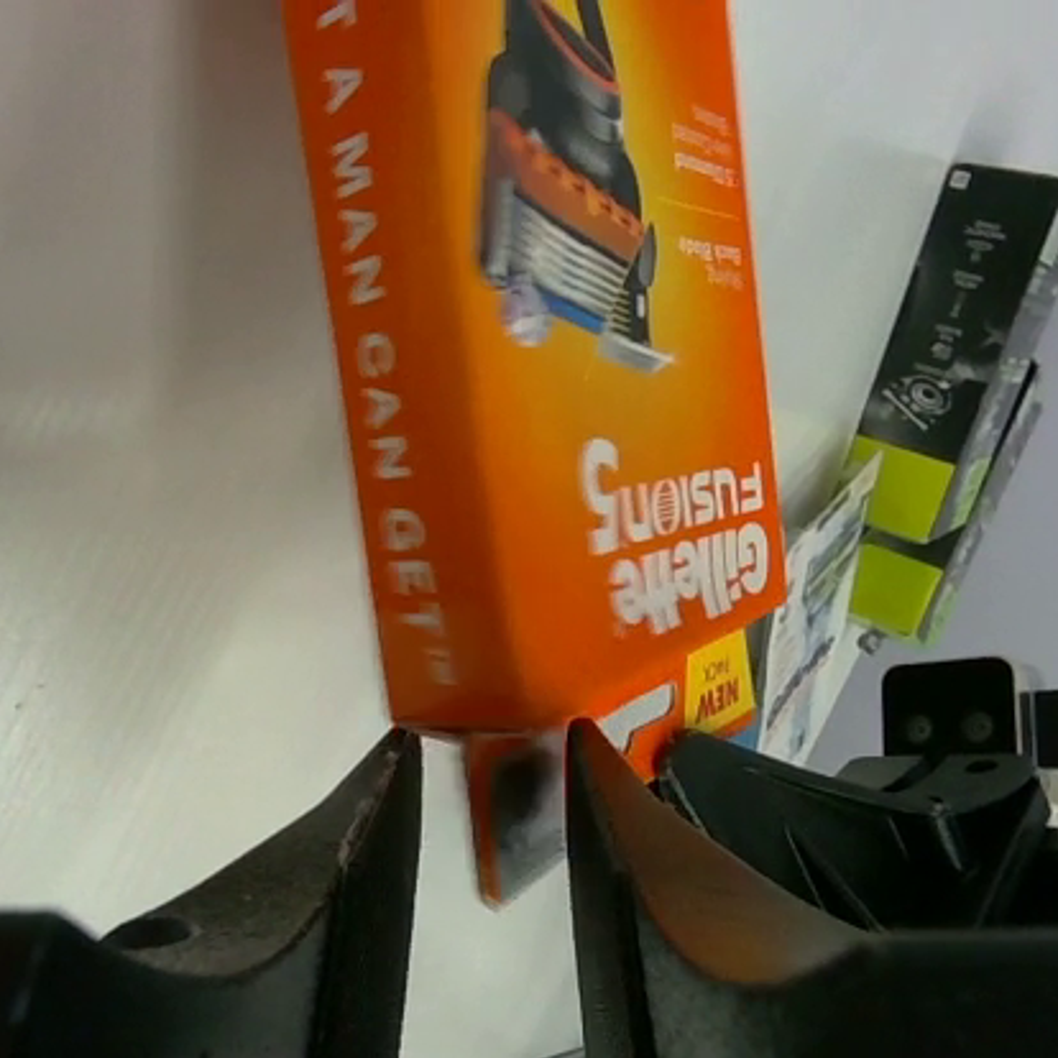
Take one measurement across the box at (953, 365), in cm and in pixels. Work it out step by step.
Actual size ≈ 17.9 cm
Opposite edges: (891, 532), (1025, 175)
Apparent size = √((1025 − 891)² + (532 − 175)²) = 381 px
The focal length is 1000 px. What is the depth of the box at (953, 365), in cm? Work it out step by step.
Depth = focal length × actual size ÷ apparent size = 1000 × 17.9 ÷ 381 = 47.0 cm
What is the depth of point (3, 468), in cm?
15.7
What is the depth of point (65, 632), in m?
0.179
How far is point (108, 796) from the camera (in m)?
0.203
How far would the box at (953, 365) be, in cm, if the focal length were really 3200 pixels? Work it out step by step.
Depth = focal length × actual size ÷ apparent size = 3200 × 17.9 ÷ 381 = 150.3 cm
